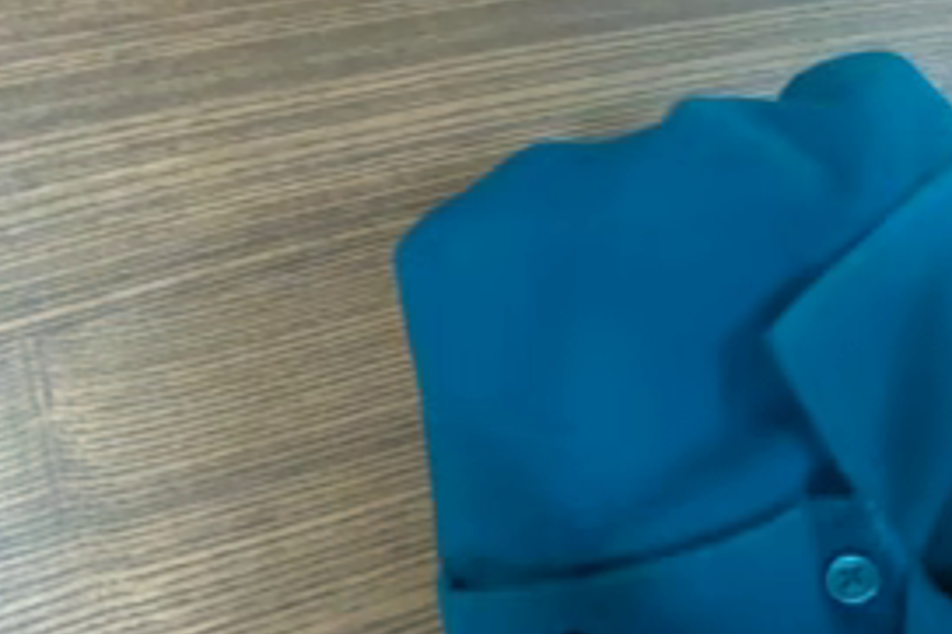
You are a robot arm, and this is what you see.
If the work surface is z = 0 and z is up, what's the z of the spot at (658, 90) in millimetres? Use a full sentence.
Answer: The spot at (658, 90) is 0 mm above the work surface.
